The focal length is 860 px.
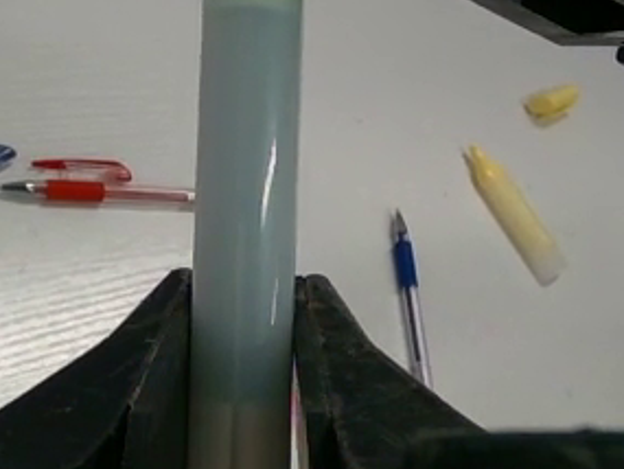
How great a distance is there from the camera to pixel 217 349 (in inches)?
4.22

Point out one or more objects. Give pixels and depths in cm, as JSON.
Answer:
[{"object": "yellow highlighter", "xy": [513, 215], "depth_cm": 58.0}, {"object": "blue pen", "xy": [410, 290], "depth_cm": 50.7}]

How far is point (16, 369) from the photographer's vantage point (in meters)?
0.38

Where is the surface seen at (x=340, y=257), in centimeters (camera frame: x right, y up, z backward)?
(1.6, -1.3, -49.8)

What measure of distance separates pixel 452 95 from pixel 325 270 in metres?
0.20

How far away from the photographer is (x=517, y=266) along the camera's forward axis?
1.862 ft

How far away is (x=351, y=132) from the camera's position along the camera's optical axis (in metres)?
0.55

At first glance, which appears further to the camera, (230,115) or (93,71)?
(93,71)

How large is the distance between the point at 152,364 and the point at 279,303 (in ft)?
0.08

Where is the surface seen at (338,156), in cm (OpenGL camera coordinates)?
(1.6, 4.9, -53.4)

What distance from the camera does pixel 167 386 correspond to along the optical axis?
92mm

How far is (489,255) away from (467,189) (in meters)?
0.05

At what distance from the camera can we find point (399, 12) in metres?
0.63

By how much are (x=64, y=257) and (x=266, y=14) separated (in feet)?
1.06

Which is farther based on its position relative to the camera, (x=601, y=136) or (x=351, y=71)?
(x=601, y=136)

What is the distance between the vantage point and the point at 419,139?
578 mm

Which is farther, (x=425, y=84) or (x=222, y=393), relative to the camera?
(x=425, y=84)

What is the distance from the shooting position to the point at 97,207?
43.5 centimetres
